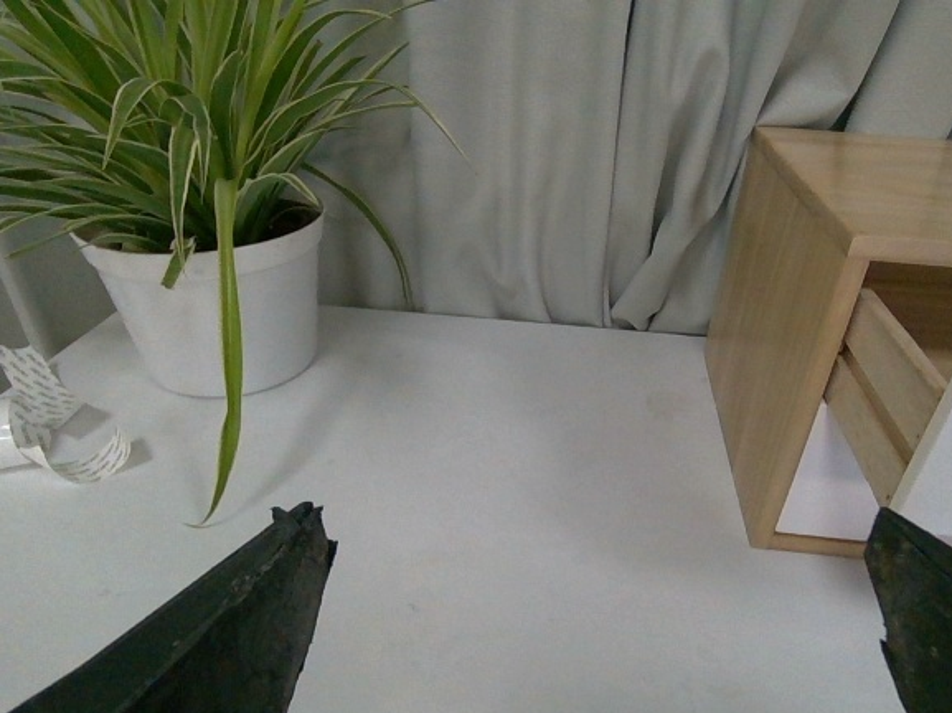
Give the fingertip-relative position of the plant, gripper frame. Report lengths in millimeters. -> 180 mm left, 13 mm up, 252 mm forward
